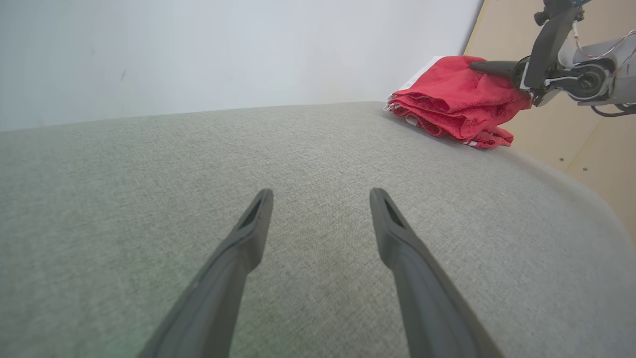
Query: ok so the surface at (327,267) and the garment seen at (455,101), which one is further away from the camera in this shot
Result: The garment seen at (455,101)
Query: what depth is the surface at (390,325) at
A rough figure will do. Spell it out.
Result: Ten centimetres
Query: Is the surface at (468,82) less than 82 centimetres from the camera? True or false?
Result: True
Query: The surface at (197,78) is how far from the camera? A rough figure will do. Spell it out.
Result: Forty-five centimetres
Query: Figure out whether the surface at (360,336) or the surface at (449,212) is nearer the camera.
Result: The surface at (360,336)
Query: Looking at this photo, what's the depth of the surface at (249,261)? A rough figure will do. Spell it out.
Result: Eight centimetres
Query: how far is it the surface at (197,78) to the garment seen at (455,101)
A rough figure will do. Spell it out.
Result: Forty-four centimetres
